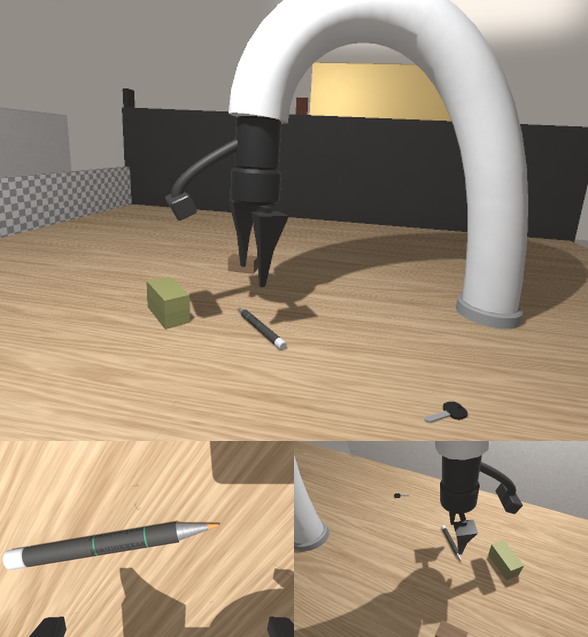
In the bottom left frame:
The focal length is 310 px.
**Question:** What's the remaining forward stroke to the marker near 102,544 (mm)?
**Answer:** The marker near 102,544: 53 mm.

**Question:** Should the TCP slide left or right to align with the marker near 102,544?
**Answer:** It's left for the marker near 102,544.

